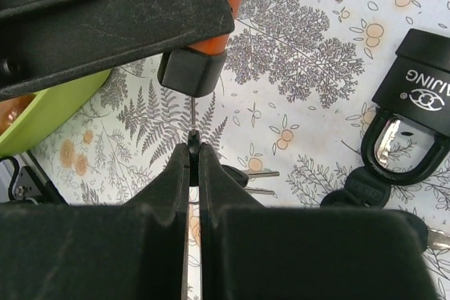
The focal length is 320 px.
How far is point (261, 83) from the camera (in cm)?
26.6
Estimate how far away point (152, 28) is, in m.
0.101
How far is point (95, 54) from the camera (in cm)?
10.4
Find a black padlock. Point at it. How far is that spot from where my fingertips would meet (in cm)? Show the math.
Where the fingertips would meet: pixel (196, 151), depth ~ 14.9 cm
Black padlock: pixel (417, 91), depth ~ 17.5 cm
Ahead = object depth - fingertip depth = 17.5 - 14.9 = 2.6 cm
Right of the fingertips ~ 12.4 cm
Down from the fingertips ~ -3.0 cm
Total distance = sqrt(ahead**2 + right**2 + down**2) = sqrt(2.6**2 + 12.4**2 + (-3.0)**2) = 13.0 cm
